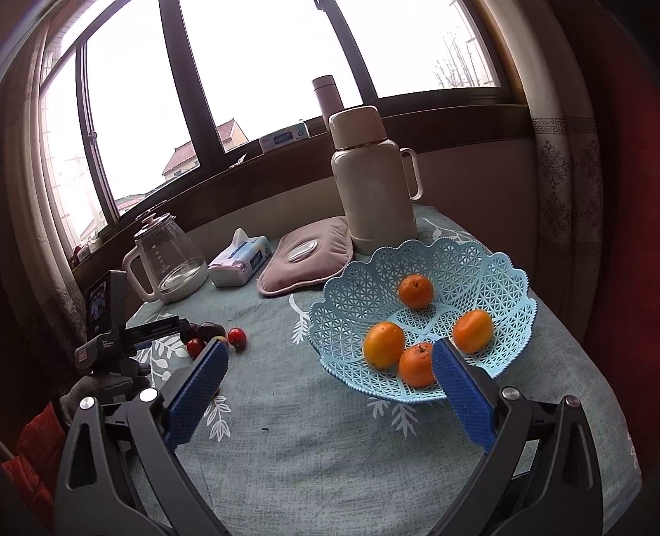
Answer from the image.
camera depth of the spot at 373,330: 22.6 cm
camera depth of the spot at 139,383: 22.6 cm
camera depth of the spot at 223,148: 70.5 cm
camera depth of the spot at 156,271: 51.0 cm
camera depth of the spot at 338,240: 43.1 cm
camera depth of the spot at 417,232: 43.5 cm
